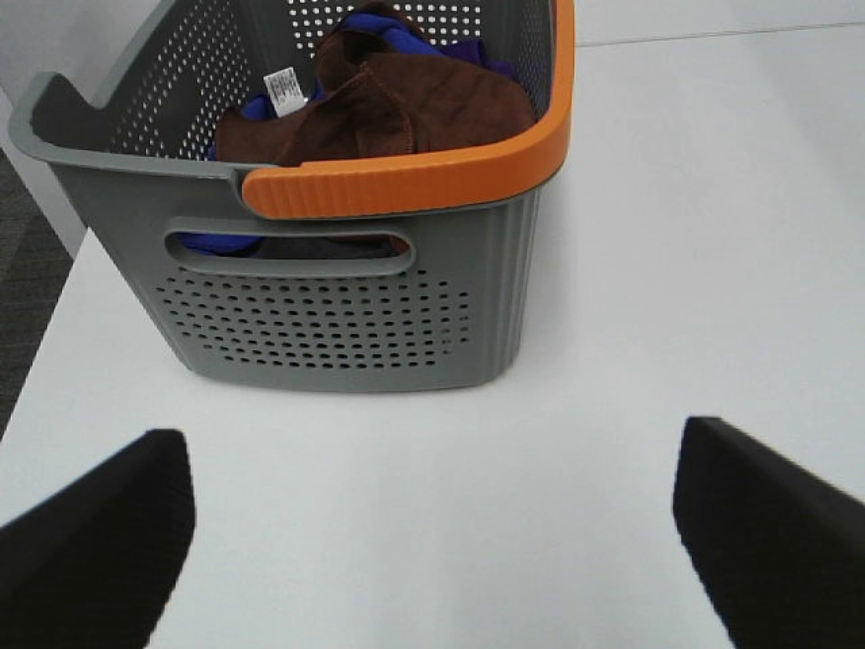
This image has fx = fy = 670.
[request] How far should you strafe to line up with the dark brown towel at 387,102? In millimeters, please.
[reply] 24 millimeters to the left.
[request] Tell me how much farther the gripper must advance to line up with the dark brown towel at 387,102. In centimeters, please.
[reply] 37.0 centimeters.
